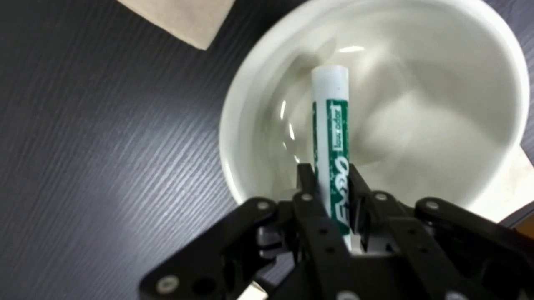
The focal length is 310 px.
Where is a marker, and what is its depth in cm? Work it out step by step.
Position in the image: (330, 120)
Edges: (314, 150), (348, 150)
Size in pixels = 348 - 314 = 34 px
Actual size ≈ 1.7 cm
Depth = focal length · actual size / size in pixels = 310 · 1.7 / 34 = 15.5 cm
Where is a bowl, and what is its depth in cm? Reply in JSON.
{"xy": [442, 166], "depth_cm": 17.3}
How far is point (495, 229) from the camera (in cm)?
10.5
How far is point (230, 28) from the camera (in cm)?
16.0
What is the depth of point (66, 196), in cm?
20.6
